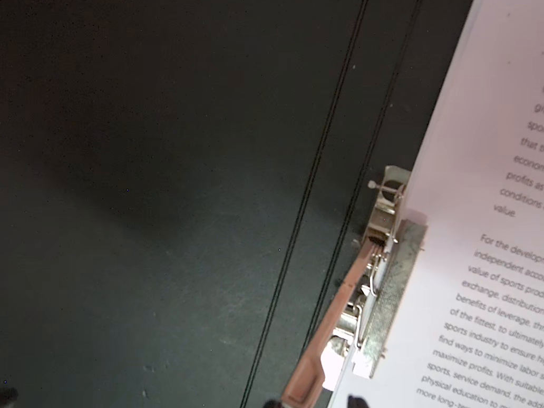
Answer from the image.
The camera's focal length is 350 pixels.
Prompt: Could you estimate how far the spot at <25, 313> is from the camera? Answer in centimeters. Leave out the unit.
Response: 19.3

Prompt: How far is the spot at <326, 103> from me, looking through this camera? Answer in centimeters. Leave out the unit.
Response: 14.5

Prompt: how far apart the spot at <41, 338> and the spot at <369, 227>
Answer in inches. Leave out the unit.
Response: 6.8

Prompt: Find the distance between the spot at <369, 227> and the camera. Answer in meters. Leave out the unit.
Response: 0.148

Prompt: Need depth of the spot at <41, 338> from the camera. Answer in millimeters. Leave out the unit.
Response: 193

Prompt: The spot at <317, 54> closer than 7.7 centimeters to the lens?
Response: no

